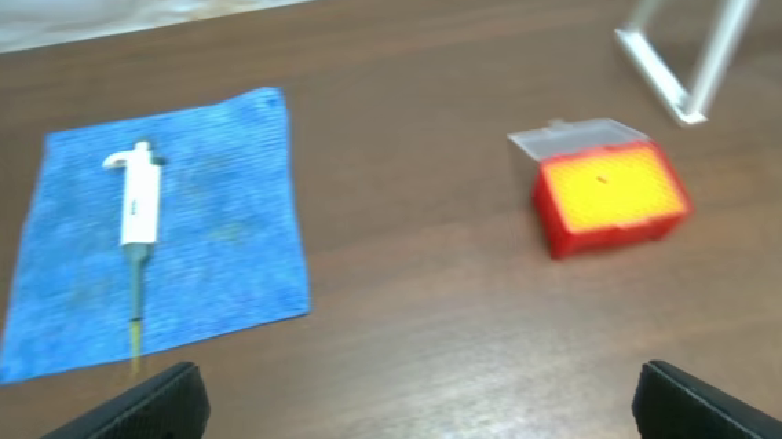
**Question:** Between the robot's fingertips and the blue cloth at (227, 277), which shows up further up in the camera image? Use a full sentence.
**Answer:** The blue cloth at (227, 277) is further up in the camera image.

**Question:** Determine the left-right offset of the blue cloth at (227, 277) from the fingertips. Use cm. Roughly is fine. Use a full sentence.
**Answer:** To line the gripper up with the blue cloth at (227, 277), it needs to move 20 cm to the left.

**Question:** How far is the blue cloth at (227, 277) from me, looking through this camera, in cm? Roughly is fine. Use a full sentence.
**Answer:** The blue cloth at (227, 277) appears at a camera distance of 45 cm.

